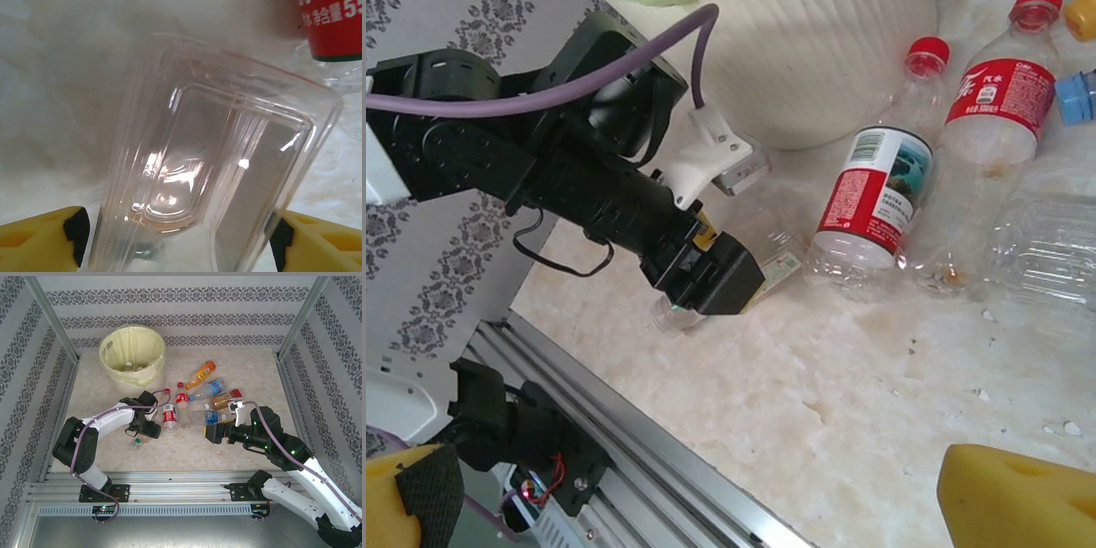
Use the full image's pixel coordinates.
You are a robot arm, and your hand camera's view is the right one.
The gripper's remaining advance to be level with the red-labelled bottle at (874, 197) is 0.276 m.
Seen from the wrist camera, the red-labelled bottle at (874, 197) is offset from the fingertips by 0.129 m to the right.
